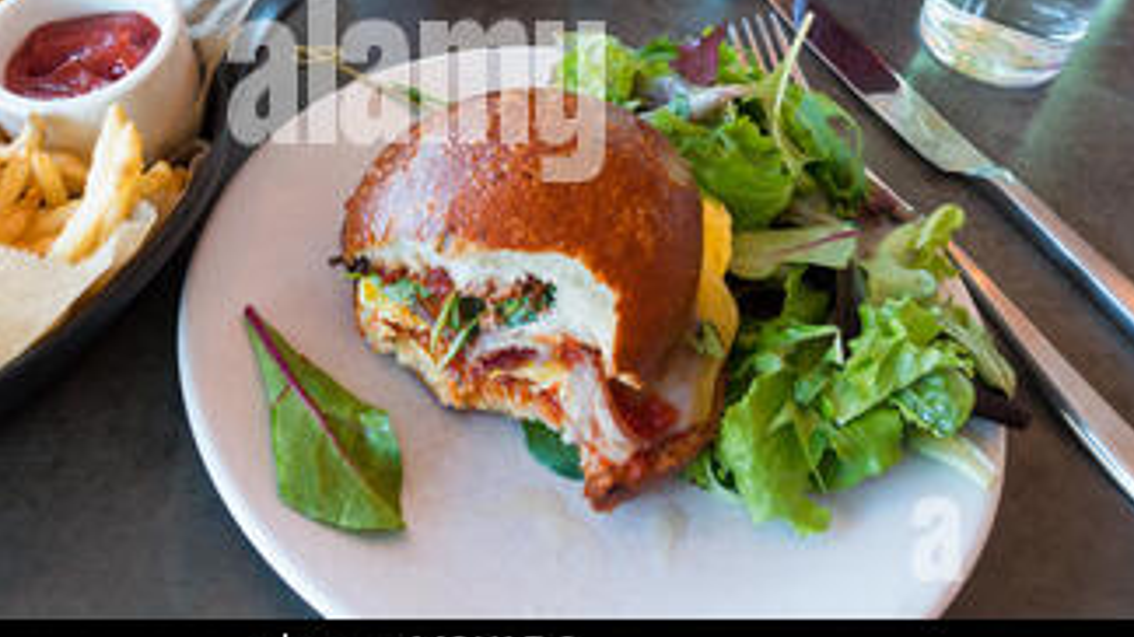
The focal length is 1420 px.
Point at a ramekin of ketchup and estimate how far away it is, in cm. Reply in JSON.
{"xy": [89, 57], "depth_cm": 48.6}
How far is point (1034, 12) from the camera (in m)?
0.559
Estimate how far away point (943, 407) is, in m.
0.393
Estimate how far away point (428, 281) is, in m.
0.426
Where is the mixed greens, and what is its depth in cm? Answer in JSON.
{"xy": [806, 281], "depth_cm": 45.1}
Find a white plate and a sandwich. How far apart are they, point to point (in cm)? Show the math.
White plate: at (481, 456), depth ~ 41.8 cm
Sandwich: at (551, 278), depth ~ 41.1 cm
Offset in the image plane ~ 5.7 cm
Depth offset = 41.8 - 41.1 = 0.7 cm
Total distance = sqrt(offset in the image plane**2 + depth offset**2) = sqrt(5.7**2 + 0.7**2) = 5.7 cm
